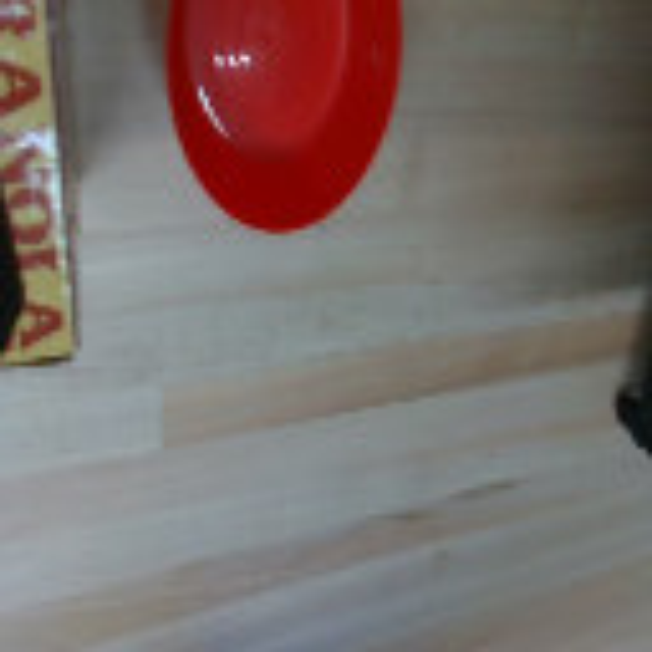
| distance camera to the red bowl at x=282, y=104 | 350 mm |
